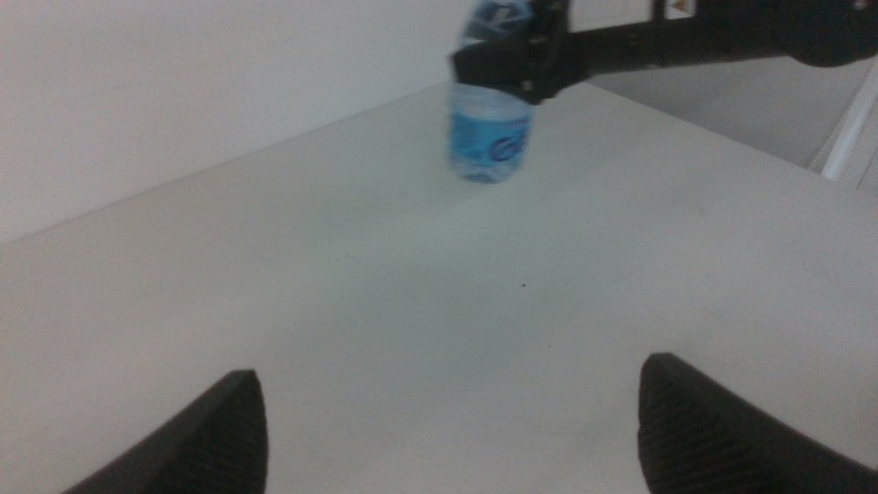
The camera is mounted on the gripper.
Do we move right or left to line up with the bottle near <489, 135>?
That's right.
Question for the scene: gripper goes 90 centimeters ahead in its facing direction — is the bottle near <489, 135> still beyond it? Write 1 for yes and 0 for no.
0
